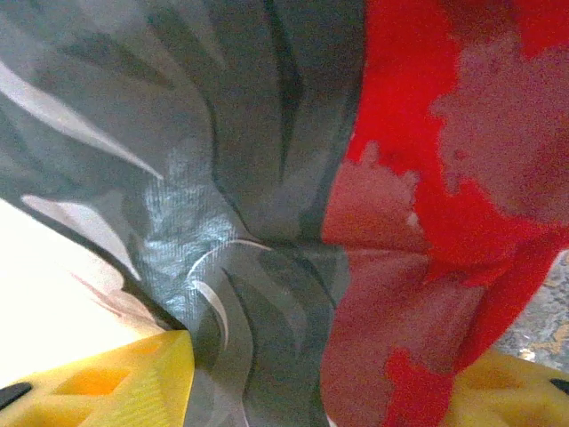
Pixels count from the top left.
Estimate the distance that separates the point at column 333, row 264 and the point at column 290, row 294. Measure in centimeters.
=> 1.2 cm
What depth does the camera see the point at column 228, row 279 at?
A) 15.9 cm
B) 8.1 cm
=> B) 8.1 cm
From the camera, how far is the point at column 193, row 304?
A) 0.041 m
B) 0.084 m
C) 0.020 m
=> B) 0.084 m
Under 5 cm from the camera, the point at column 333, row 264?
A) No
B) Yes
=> A) No
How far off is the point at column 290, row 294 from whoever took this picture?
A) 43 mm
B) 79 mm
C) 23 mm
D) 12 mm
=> B) 79 mm
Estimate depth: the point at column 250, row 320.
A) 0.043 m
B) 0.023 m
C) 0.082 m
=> C) 0.082 m
